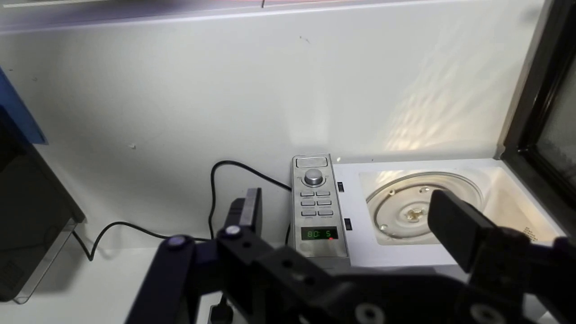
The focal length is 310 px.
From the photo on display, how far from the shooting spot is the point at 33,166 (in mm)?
631

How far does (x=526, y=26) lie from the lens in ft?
1.583

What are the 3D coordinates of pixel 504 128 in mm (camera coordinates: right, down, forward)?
(428, -63, 598)

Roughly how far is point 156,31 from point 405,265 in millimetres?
522

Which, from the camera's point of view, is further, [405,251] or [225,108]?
[225,108]

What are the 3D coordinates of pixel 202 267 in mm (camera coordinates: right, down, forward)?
(-29, 37, 109)

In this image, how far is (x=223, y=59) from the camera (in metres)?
0.515

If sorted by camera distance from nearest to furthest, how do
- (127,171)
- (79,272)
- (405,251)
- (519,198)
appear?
(405,251) → (519,198) → (127,171) → (79,272)

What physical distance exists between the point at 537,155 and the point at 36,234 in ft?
3.172

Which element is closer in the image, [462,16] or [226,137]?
[462,16]

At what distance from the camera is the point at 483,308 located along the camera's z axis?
0.071m

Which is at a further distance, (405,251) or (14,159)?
(14,159)

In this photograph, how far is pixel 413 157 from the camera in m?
0.644

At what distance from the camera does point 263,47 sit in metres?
0.503

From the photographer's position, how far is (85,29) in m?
0.488

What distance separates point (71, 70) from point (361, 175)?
0.560 m

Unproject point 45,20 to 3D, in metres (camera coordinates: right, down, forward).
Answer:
(-0.380, -0.226, 0.492)

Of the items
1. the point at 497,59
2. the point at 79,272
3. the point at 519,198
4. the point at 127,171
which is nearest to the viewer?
the point at 497,59

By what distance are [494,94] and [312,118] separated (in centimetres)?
32.9

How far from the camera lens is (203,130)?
0.604 metres

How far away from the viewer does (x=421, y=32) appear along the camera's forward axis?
487 mm

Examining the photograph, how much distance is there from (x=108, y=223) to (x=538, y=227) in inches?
36.33

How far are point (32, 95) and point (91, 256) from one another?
1.511 feet
